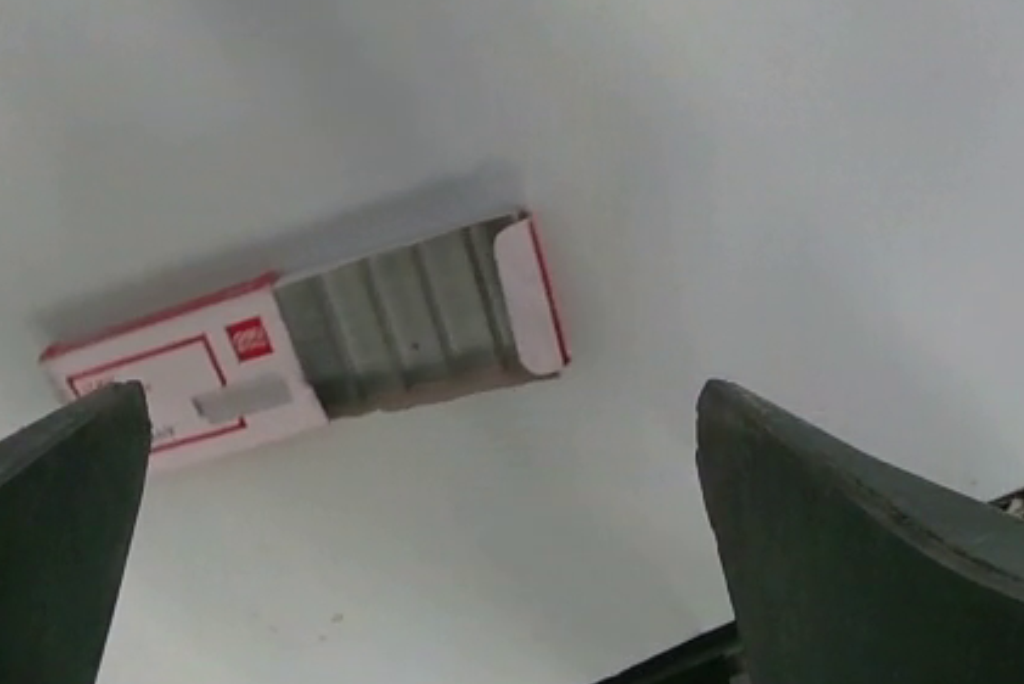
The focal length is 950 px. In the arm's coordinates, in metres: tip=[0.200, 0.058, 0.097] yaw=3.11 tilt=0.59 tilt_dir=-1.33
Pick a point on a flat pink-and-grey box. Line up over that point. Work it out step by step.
Flat pink-and-grey box: at (307, 346)
Where the gripper would land: (466, 249)
Error right in the image ≈ -0.039 m
Error up in the image ≈ -0.025 m
Image right, in the arm's axes = (cos(yaw), sin(yaw)) = (cos(3.11), sin(3.11)) = (-1.000, 0.032)
Image up, in the arm's axes = (-sin(yaw), cos(yaw)) = (-0.032, -1.000)
Move = error right × image right + error up × image up = -0.039 × (-1.000, 0.032) + (-0.025) × (-0.032, -1.000) = (0.040, 0.024) m
Goal = tip + move = (0.200, 0.058) + (0.040, 0.024) = (0.240, 0.082) m
Distance to move = √(0.040² + 0.024²) = 0.047 m
Lined up before moving (within 0.02 m)? 0.047 ≥ 0.02, so no
